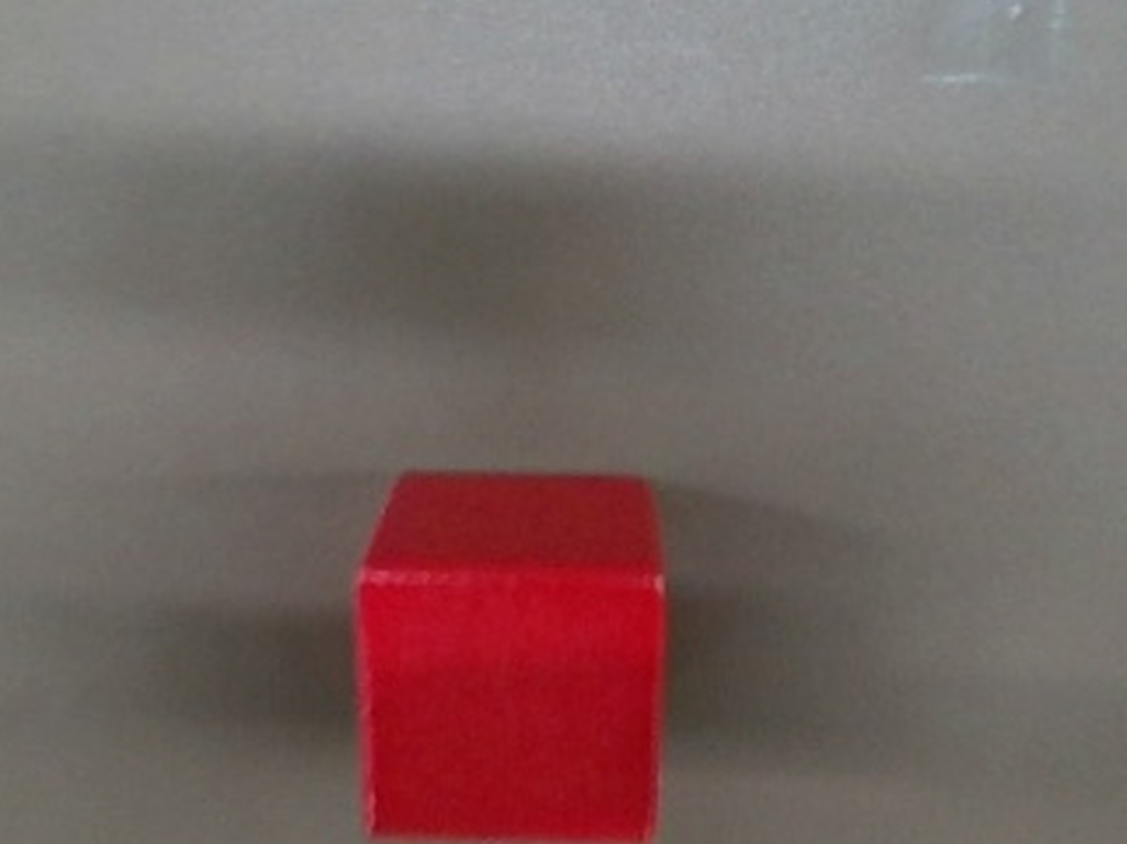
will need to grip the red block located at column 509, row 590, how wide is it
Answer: 4.9cm
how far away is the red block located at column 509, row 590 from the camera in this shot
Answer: 21.5cm
